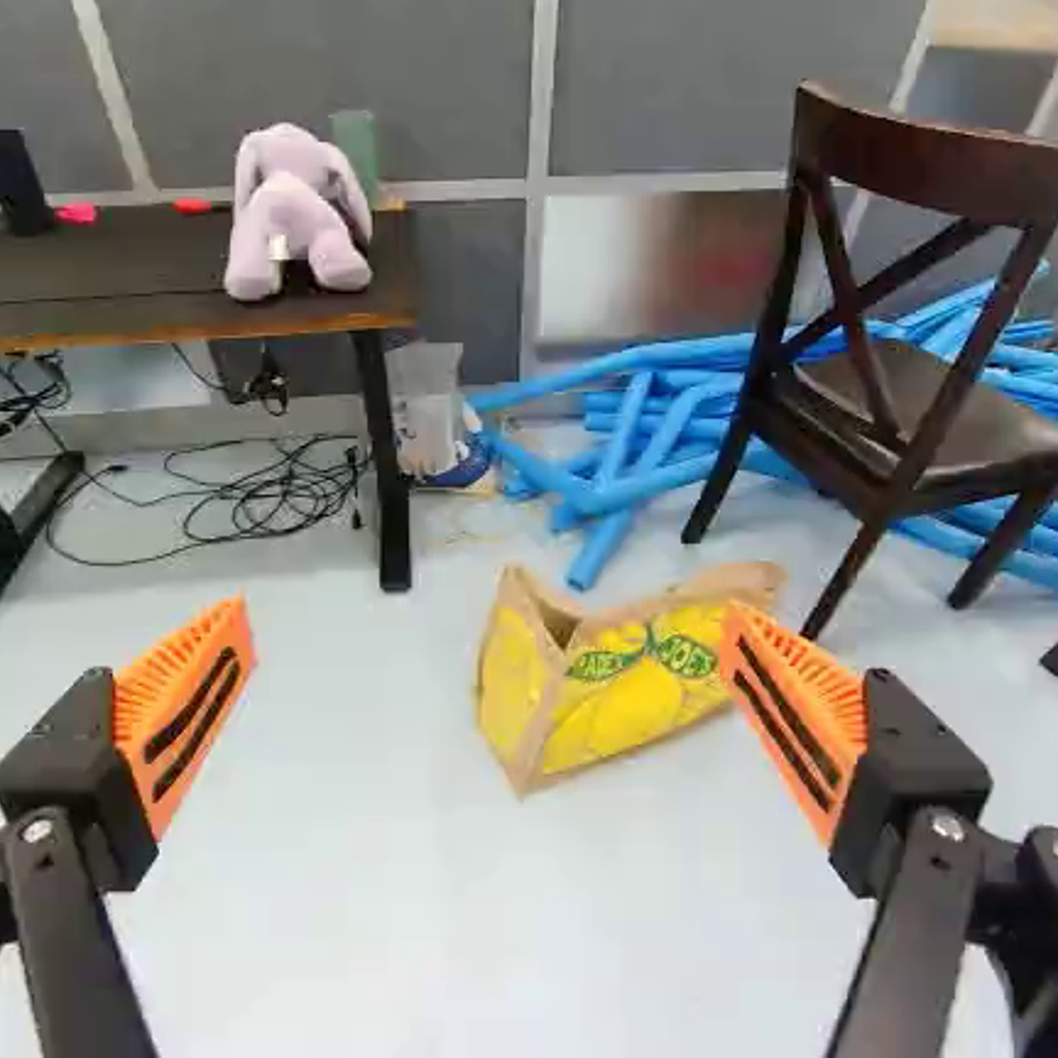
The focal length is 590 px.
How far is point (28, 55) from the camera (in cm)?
104.1
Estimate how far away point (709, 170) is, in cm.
136.8
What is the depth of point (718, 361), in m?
1.647
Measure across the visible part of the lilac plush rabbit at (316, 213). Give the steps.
Physical size ≈ 22.5 cm
Endpoints: (233, 213), (371, 213)
Size in the image = 371 − 233 = 138 px
